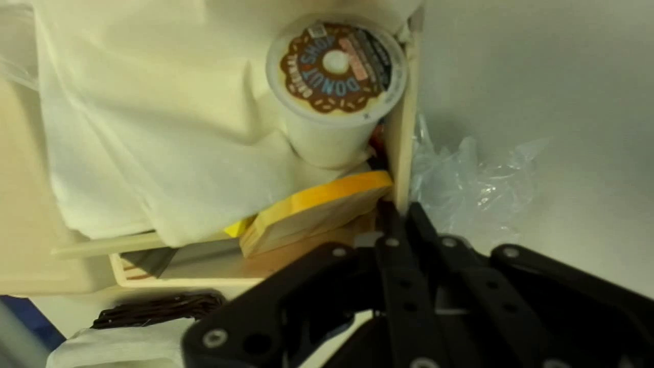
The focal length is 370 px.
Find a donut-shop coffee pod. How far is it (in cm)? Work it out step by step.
Position in the image: (334, 62)
Edge pixels: (272, 44), (379, 119)
Span in the image = √((379 − 272)² + (119 − 44)²) = 131 px
Physical span ≈ 5.2 cm
Depth = focal length × physical span ÷ span in the image = 370 × 5.2 ÷ 131 = 14.7 cm
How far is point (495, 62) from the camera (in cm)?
28.1
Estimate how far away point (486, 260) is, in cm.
12.2
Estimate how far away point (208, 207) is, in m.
0.171
